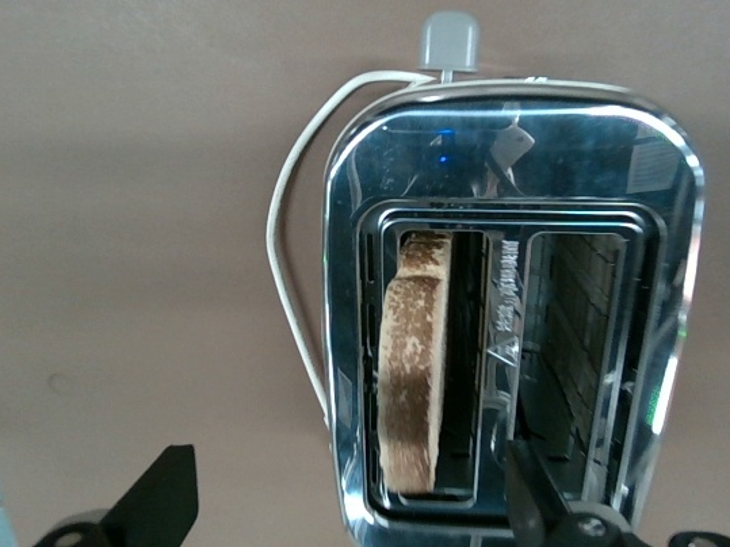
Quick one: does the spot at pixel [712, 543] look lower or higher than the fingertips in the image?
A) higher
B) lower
B)
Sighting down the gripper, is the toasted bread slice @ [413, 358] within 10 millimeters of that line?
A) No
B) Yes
A)
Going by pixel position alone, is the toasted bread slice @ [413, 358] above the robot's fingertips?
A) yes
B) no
A)
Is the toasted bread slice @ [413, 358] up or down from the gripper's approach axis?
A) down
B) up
B)
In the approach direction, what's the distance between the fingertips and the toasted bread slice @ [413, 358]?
20 millimeters
